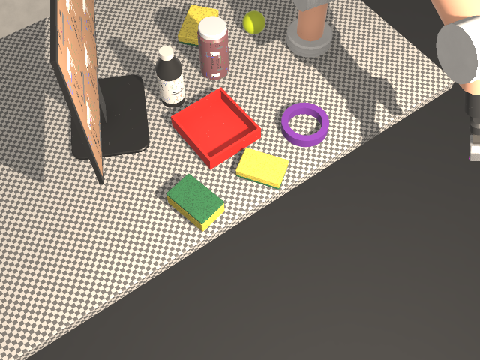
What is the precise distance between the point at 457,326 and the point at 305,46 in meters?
1.150

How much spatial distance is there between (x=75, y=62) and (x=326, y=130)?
0.574 m

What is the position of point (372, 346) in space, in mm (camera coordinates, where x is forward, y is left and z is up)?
(1973, -436, -548)

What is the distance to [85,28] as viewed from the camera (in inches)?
44.78

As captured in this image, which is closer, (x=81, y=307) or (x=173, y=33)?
(x=81, y=307)

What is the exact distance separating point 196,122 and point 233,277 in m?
0.889

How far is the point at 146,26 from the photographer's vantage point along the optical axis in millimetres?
1506

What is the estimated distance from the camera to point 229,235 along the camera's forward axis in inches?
85.93

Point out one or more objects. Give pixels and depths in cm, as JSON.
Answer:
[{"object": "monitor", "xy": [84, 90], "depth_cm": 102.4}]

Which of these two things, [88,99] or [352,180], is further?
[352,180]

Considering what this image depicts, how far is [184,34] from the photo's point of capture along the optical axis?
4.775 ft

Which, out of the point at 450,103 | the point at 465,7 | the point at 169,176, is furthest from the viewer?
the point at 450,103

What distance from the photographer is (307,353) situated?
6.435ft

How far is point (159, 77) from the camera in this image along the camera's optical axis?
129.6cm

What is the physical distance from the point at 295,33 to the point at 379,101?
0.868 ft

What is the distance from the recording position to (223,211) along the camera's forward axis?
122.9cm

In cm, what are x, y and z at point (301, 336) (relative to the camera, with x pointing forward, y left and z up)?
(199.1, -20.6, -52.0)

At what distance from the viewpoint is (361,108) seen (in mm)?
1371
